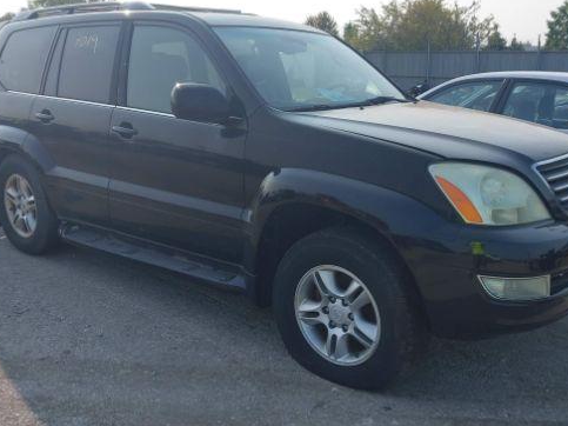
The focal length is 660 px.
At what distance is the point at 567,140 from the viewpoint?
3.63m

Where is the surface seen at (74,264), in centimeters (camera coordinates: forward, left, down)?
(528, 167, 41)

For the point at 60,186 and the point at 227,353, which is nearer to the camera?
the point at 227,353

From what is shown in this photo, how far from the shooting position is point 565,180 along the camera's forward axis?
3304mm

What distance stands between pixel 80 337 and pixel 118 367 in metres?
0.50

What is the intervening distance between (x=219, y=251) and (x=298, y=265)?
0.67 meters

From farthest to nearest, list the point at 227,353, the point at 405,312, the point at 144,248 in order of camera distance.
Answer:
the point at 144,248 → the point at 227,353 → the point at 405,312

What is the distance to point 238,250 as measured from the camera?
376 centimetres

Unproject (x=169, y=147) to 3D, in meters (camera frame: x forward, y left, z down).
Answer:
(3.98, 0.69, -0.39)

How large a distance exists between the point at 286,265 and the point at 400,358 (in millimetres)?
747

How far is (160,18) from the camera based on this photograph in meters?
4.24

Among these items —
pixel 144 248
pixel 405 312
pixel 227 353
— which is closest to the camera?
pixel 405 312

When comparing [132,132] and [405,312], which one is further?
[132,132]

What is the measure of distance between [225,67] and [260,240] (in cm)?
102

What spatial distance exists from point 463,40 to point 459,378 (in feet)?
162

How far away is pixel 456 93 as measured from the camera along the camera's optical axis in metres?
6.68

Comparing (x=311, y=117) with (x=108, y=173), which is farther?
(x=108, y=173)

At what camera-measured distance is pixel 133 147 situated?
4.21 m

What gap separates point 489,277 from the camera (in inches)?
113

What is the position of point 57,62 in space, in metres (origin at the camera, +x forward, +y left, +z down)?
(4.98, 1.72, -1.13)

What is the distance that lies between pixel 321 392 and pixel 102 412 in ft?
3.50

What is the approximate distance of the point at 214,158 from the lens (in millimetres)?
3751

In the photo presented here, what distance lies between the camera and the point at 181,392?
11.0ft
